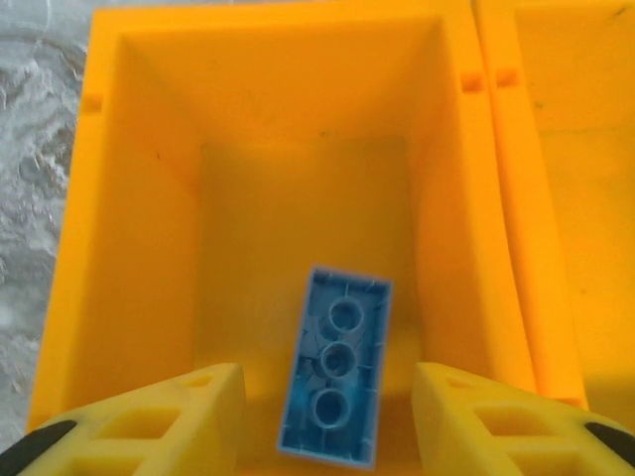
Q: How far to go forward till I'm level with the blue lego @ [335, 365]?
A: approximately 0.038 m
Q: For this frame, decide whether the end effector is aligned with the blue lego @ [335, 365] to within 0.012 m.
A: nope
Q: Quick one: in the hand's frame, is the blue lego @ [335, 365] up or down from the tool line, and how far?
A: down 0.030 m
